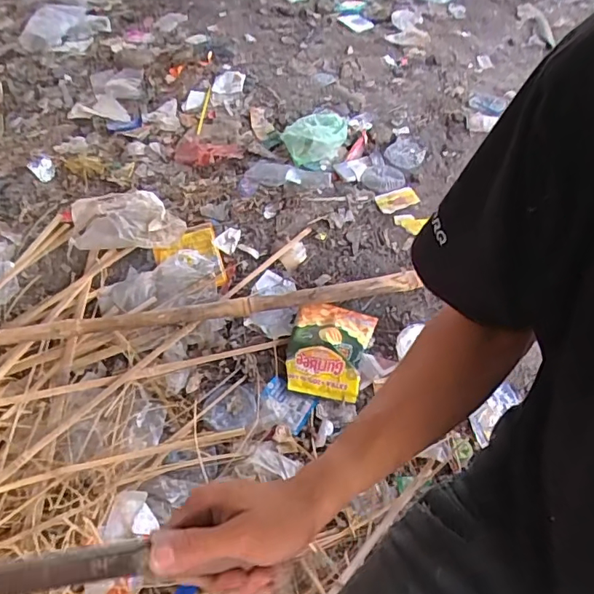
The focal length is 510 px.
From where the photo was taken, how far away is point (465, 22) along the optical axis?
1.66 metres

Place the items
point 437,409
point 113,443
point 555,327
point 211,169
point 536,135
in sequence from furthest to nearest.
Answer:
point 211,169 > point 113,443 > point 437,409 > point 555,327 > point 536,135

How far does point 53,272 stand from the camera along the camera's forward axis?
100.5cm

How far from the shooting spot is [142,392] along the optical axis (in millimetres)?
866

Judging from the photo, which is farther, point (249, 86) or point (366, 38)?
point (366, 38)

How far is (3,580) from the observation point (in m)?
0.29

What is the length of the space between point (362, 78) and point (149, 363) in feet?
3.29

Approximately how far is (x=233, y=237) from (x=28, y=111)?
2.314ft

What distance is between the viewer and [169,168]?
1183mm

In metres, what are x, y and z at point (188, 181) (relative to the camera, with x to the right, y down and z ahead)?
(-0.244, -0.261, 1.150)

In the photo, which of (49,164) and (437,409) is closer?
(437,409)

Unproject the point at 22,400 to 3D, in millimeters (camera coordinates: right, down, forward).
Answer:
(-443, 168, 824)

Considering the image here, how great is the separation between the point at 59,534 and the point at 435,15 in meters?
1.76

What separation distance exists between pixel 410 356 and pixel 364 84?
45.02 inches

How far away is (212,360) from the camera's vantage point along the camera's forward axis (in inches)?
35.14

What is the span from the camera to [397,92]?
138.7cm

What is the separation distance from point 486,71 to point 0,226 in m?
1.32

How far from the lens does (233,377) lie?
88.4cm

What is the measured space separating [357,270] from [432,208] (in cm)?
22.9

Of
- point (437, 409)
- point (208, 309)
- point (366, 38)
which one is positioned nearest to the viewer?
point (437, 409)

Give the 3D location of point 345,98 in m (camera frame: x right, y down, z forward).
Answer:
(0.130, -0.532, 1.365)

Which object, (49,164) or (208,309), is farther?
(49,164)

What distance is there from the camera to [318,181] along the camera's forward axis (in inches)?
45.18
